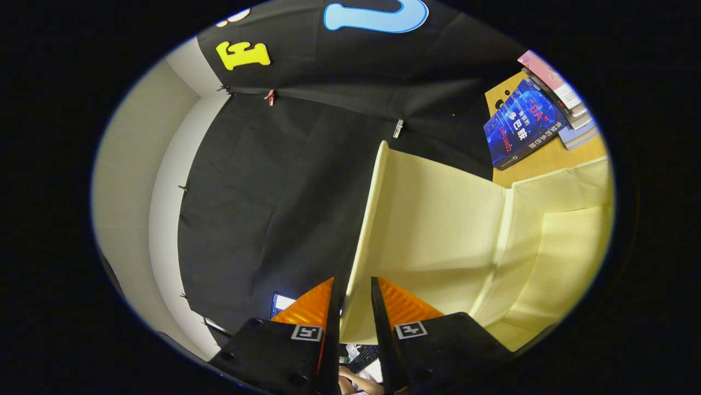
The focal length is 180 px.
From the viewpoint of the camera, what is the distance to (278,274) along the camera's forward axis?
0.770 meters

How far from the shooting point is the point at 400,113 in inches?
28.69

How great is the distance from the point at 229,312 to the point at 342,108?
62.15 inches

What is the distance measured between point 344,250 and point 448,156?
0.701 metres

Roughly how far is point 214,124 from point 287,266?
109.2 cm

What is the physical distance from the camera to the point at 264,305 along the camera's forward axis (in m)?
0.767

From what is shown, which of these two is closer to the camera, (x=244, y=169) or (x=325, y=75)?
(x=325, y=75)

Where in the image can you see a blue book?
(521, 128)

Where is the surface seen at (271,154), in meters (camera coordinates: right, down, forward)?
(-0.403, -0.277, 0.780)

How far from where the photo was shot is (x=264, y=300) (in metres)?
0.767

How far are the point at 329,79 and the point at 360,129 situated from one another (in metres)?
0.323

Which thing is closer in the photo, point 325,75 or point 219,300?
point 325,75

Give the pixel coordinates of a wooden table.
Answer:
(548,159)

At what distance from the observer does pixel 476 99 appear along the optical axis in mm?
491

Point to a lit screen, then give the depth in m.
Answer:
[281, 301], 0.662 m

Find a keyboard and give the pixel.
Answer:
[362,360]

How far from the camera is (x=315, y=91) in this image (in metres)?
0.710

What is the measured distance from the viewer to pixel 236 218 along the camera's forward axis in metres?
0.767

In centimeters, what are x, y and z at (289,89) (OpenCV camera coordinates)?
(-34.1, -68.8, 70.8)

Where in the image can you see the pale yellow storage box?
(566, 249)

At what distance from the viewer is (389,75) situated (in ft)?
1.760
